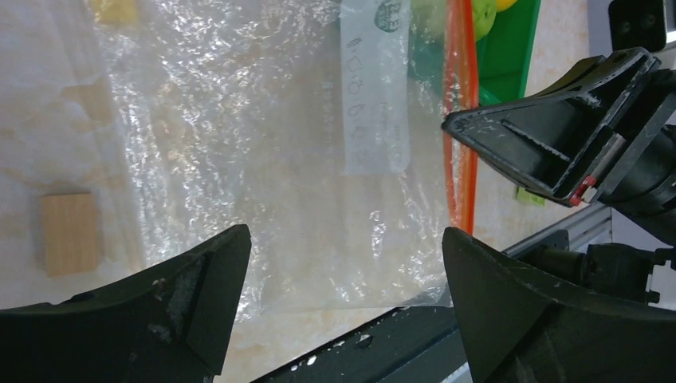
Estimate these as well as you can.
Give the horizontal offset in the image from the fingertips to the green apple at (485, 20). Roughly is fine. Reply in plain English.
Answer:
That's 15 centimetres to the right.
How much distance separates the camera from the green apple at (485, 20)? Roughly is fine. Reply in plain English.
Answer:
I'd estimate 36 centimetres.
